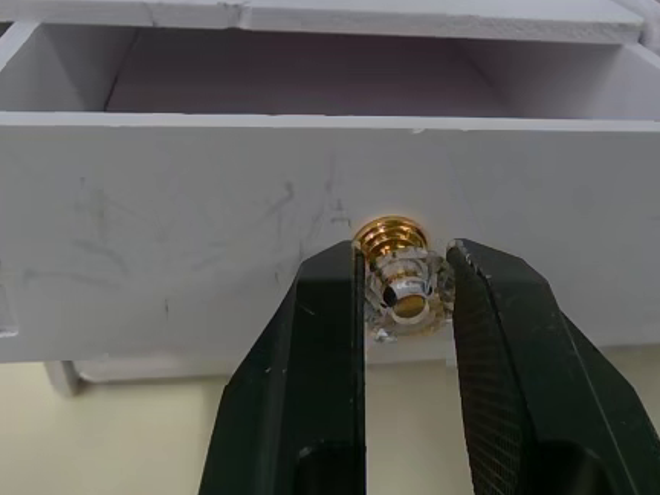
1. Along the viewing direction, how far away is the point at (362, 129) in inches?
3.6 inches
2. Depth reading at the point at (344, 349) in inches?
2.7 inches
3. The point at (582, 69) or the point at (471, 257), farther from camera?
the point at (582, 69)
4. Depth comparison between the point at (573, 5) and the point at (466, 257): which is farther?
the point at (573, 5)
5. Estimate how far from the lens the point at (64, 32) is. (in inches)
5.6 inches
